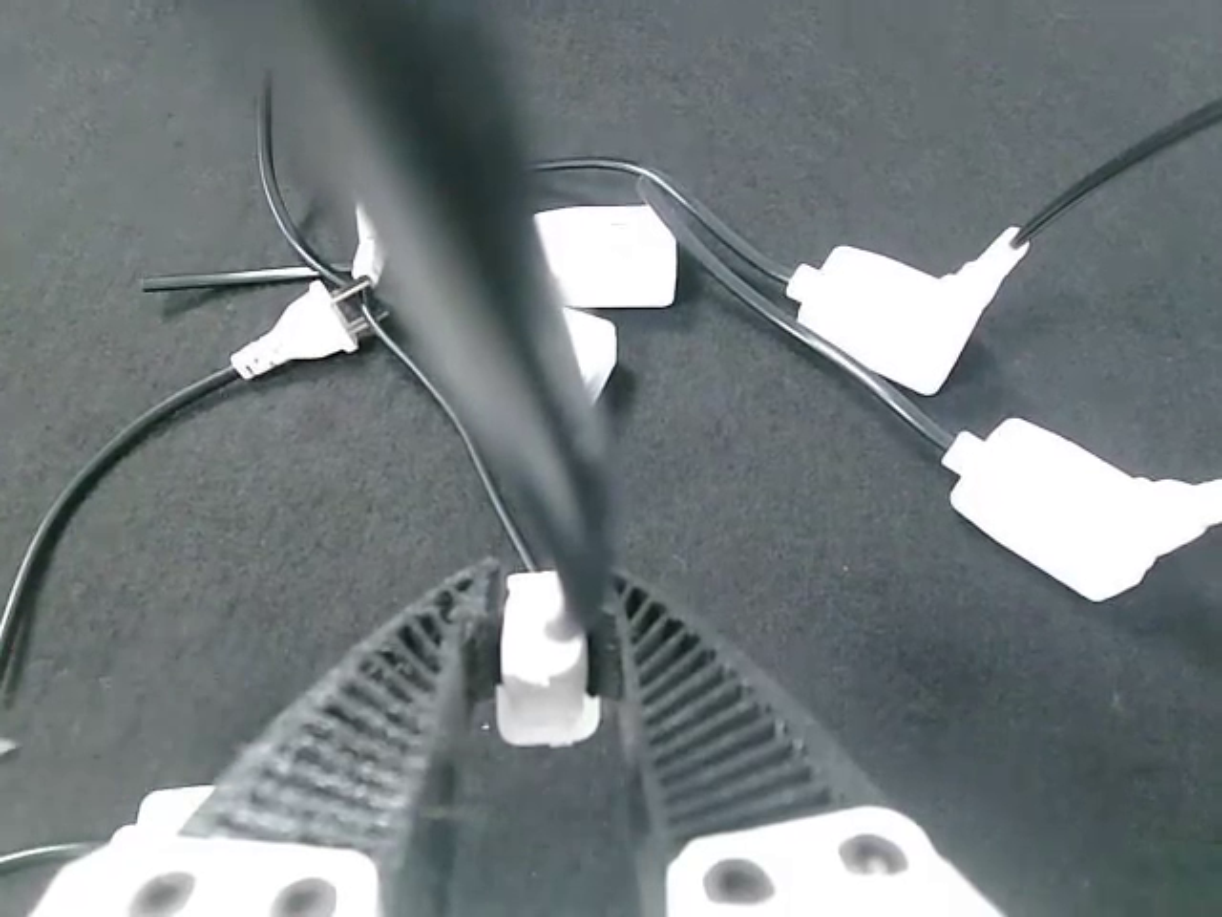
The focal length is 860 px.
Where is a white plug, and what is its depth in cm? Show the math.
Location: (539, 690)
Edges: (501, 659), (587, 659)
Apparent size = 587 − 501 = 86 px
Actual size ≈ 1.2 cm
Distance from the camera = focal length × actual size ÷ apparent size = 860 × 1.2 ÷ 86 = 12.0 cm
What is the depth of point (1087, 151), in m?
0.295
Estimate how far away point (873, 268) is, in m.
0.256
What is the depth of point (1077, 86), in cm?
30.6
